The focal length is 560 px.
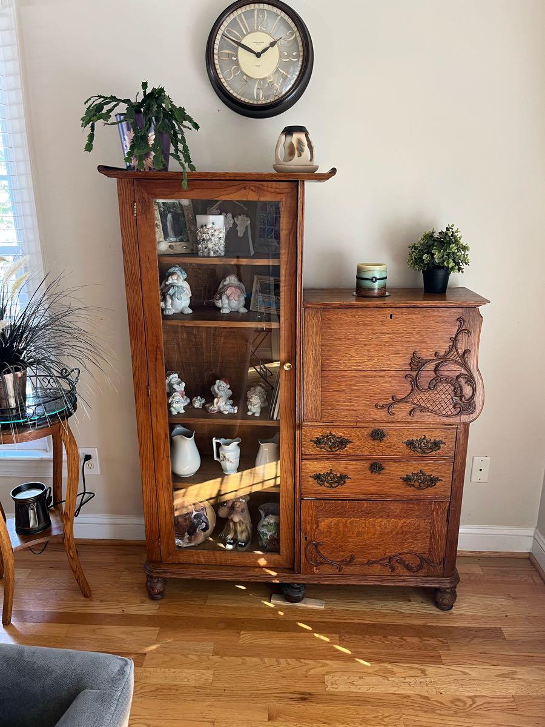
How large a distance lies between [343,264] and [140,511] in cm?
134

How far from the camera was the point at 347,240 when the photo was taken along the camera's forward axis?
2057 millimetres

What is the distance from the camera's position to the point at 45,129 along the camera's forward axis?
6.68 feet

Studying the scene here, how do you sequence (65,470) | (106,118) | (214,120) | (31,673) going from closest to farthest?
(31,673), (106,118), (214,120), (65,470)

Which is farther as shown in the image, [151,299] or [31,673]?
[151,299]

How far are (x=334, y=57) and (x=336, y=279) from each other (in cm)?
75

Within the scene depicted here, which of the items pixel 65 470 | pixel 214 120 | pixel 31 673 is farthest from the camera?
pixel 65 470

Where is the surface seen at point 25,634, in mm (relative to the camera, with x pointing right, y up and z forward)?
(-848, -926, 1920)

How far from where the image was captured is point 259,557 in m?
2.03

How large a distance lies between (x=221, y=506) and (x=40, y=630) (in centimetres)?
75

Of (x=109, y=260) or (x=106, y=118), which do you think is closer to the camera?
(x=106, y=118)

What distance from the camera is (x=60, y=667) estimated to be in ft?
3.46

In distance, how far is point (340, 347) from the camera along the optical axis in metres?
1.80

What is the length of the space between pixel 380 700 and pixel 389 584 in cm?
39

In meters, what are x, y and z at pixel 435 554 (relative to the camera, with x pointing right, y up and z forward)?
(0.57, -0.67, 1.96)

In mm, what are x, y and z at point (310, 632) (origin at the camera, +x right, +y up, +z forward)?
(132, -924, 1927)

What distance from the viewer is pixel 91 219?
2105mm

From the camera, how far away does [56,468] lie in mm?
2188

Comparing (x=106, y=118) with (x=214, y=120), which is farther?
(x=214, y=120)

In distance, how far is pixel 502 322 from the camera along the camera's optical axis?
6.91 ft

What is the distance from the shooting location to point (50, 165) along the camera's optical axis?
207cm

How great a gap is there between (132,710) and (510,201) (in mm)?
2064

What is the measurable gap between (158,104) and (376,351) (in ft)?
3.25
